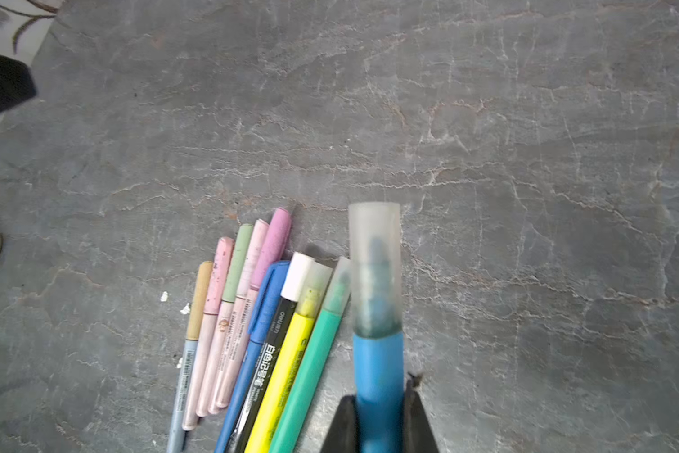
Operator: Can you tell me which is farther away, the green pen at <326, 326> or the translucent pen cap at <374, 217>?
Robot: green pen
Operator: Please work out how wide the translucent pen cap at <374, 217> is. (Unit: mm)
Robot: 14
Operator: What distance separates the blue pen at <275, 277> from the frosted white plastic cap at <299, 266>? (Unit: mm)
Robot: 22
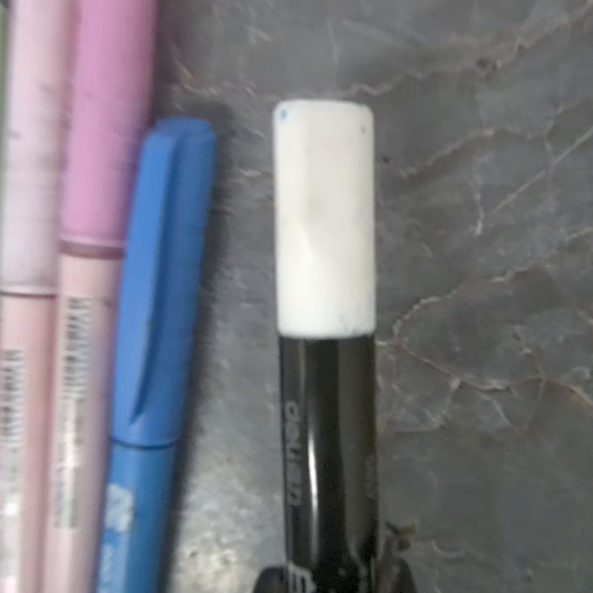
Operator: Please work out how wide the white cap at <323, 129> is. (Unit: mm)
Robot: 15
